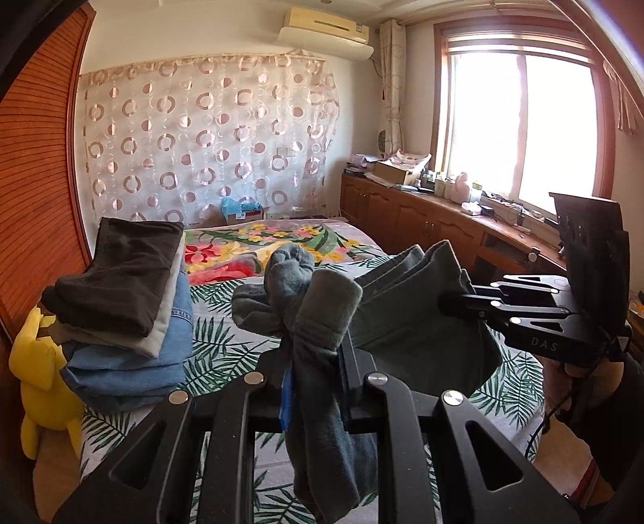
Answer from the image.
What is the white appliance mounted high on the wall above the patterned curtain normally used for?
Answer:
Cooling the room's air
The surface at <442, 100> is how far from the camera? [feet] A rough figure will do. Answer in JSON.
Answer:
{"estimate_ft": 5}
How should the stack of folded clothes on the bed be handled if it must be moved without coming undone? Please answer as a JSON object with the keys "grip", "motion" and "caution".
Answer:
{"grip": "support the stack from underneath", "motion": "lift slowly and keep it level", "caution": "avoid pulling on a single layer"}
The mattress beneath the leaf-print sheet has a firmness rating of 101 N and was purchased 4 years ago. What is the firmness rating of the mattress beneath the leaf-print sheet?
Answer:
101 N
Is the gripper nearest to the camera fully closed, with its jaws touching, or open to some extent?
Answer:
Open to some extent
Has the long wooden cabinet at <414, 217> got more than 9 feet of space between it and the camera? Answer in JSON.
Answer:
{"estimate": false}
